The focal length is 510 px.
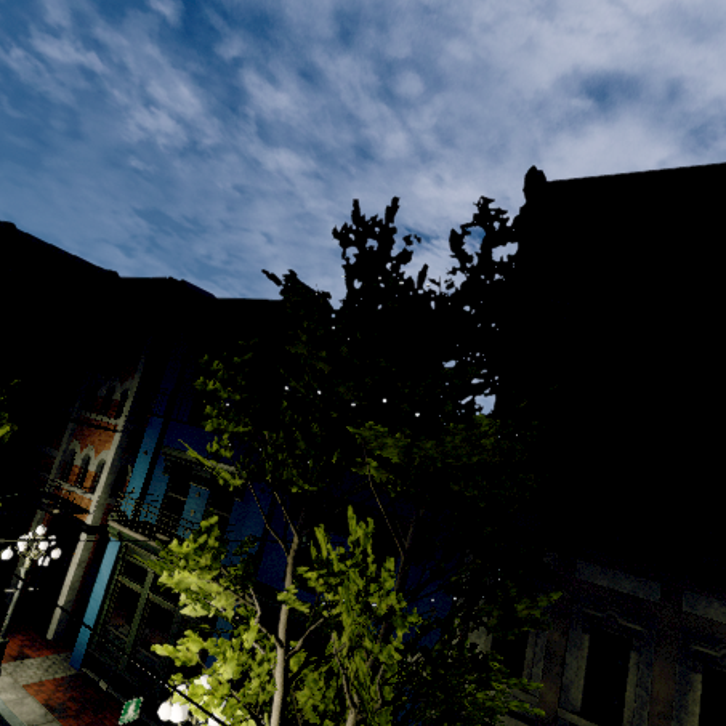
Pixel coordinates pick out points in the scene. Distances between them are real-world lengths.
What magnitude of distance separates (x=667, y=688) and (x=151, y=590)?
1224cm

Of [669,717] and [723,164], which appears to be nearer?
[669,717]

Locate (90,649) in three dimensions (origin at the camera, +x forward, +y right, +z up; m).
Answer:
(14.60, -7.59, -7.92)

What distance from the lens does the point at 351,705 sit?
7185mm

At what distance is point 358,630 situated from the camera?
665cm

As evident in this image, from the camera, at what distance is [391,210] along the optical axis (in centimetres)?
790

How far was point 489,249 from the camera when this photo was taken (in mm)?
7106

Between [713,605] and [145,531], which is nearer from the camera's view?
[713,605]

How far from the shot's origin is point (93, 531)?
16.6 meters

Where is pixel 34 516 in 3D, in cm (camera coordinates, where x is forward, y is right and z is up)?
(1859, -1176, -543)

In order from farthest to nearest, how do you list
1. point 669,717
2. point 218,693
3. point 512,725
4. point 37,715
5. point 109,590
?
1. point 109,590
2. point 37,715
3. point 512,725
4. point 669,717
5. point 218,693

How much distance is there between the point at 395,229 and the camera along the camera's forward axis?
7903 mm

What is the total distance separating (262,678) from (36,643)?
12.8 meters

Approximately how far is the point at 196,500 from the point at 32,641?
692 cm

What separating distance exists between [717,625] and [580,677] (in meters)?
2.32

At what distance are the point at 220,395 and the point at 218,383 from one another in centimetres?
16

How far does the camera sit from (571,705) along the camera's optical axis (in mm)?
8846

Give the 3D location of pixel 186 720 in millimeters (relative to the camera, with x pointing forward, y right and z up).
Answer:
(7842, -2625, -5286)

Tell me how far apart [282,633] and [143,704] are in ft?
26.3

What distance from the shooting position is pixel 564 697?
29.3 ft

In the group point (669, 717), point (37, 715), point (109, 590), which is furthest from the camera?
point (109, 590)

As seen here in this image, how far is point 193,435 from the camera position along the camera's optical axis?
15.3 m

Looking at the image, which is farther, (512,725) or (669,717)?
(512,725)
